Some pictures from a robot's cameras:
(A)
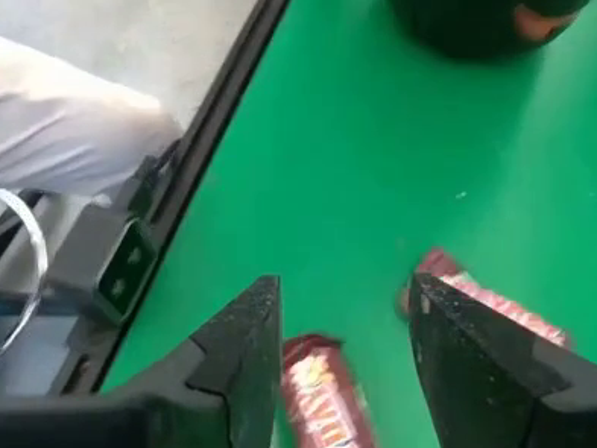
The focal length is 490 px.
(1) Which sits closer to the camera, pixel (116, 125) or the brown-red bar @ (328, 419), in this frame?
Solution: The brown-red bar @ (328, 419)
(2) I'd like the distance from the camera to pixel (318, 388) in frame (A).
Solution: 232 millimetres
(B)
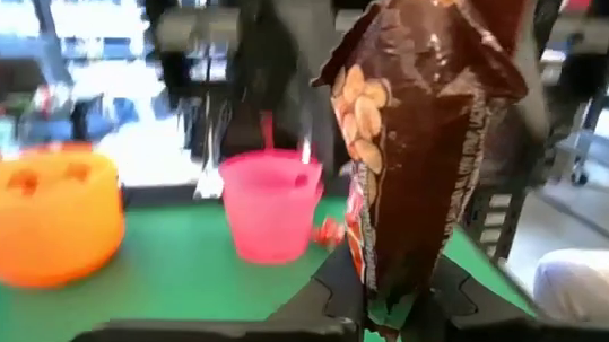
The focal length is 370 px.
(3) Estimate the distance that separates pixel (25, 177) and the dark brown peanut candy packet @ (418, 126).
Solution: 639 millimetres
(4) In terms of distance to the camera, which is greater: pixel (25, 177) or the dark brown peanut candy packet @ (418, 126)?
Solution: Pixel (25, 177)
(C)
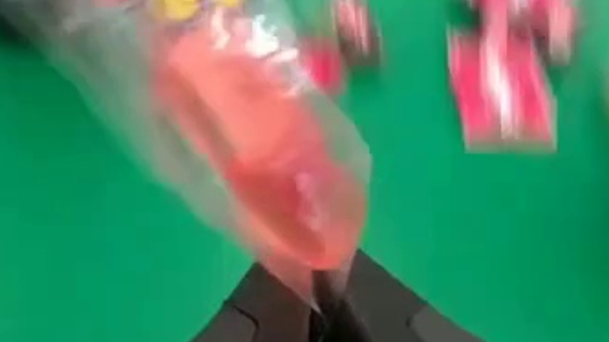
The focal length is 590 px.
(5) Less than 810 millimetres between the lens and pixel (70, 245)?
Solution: Yes
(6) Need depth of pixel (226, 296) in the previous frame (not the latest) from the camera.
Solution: 456 millimetres
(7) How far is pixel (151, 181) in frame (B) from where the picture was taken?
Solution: 756 millimetres
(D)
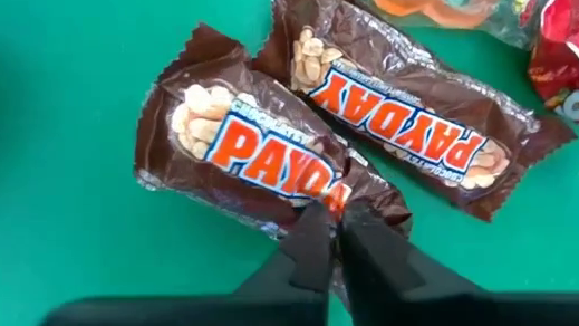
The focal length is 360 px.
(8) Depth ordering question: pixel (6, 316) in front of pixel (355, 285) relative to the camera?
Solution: No
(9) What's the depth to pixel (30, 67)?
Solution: 112 millimetres
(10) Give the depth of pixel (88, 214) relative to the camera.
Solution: 116 millimetres
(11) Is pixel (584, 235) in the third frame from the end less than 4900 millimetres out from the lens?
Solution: Yes
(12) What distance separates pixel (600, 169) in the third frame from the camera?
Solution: 470 millimetres
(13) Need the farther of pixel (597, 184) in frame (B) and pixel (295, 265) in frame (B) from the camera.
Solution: Pixel (597, 184) in frame (B)
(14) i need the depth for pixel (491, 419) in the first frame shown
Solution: 71 millimetres
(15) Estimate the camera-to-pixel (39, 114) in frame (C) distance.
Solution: 447 millimetres
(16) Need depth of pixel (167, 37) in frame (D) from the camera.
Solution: 117 millimetres
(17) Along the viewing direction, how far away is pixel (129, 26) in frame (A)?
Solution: 1488 millimetres
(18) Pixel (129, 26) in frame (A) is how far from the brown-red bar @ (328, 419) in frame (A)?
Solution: 1532 millimetres
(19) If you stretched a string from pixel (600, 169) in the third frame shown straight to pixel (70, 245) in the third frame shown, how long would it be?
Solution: 389 millimetres
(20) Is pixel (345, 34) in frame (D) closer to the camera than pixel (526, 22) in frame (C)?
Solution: Yes
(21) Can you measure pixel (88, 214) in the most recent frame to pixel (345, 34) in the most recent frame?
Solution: 97 millimetres
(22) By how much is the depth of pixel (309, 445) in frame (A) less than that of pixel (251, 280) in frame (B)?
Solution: 263 millimetres
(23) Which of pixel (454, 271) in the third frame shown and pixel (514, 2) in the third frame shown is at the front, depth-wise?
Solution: Pixel (454, 271) in the third frame shown
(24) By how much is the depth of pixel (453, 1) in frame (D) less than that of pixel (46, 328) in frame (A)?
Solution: 892 millimetres
